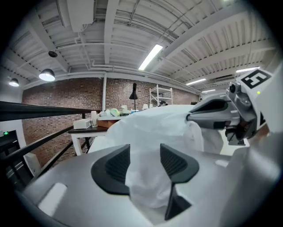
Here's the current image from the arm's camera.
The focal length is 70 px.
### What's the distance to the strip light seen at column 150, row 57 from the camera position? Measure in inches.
About 62 in

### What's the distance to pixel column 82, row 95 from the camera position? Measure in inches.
About 83 in

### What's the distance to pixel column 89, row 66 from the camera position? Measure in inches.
About 73 in

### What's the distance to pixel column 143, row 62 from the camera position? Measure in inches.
About 71 in

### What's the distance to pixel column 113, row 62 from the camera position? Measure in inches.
About 90 in

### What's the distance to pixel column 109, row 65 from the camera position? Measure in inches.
About 80 in

